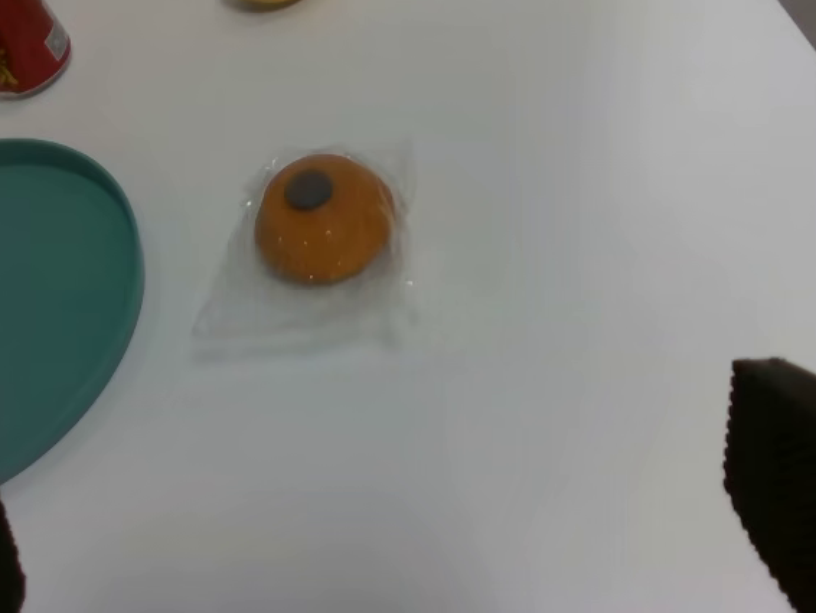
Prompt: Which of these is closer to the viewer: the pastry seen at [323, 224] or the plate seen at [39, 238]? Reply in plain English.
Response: The pastry is in front.

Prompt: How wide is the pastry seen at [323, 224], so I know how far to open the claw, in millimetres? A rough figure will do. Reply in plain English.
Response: roughly 65 mm

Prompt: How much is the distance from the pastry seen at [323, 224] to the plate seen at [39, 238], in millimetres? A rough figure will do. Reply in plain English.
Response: Straight line: 173 mm.

